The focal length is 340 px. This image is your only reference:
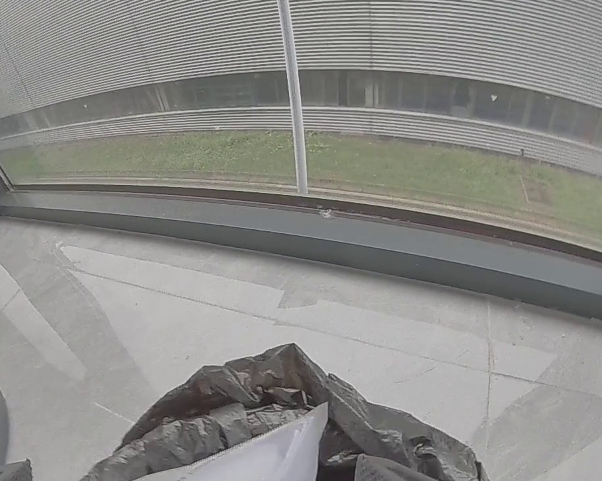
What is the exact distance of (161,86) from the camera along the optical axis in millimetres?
489

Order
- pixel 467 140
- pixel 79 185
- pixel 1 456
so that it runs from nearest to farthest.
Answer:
pixel 1 456 → pixel 467 140 → pixel 79 185

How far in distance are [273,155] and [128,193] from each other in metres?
0.323

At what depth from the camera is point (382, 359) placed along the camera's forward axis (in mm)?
414

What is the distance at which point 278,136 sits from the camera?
1.673 ft

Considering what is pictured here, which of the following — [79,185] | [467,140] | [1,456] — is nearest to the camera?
[1,456]

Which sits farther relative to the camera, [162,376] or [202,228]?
[202,228]

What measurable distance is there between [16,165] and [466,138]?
92.3 cm

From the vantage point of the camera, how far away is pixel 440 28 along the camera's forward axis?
1.221ft

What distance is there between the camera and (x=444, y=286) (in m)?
0.501

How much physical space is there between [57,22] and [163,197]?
0.372m

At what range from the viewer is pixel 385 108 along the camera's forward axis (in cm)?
44.9

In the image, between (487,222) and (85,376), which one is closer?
(85,376)

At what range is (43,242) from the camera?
59.1 cm

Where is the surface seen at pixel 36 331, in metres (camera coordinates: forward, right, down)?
(0.415, -0.407, 0.137)

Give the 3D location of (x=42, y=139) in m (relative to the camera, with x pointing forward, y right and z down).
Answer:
(0.590, -0.533, -0.242)

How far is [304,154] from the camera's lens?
519 mm

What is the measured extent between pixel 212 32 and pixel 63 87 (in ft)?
1.035

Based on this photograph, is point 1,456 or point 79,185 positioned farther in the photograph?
point 79,185

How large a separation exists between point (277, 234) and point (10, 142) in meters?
0.671

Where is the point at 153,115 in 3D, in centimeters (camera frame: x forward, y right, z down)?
(52.4, -23.2, -21.5)

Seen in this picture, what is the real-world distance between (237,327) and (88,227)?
1.389ft

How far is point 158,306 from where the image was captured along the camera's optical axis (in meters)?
0.463
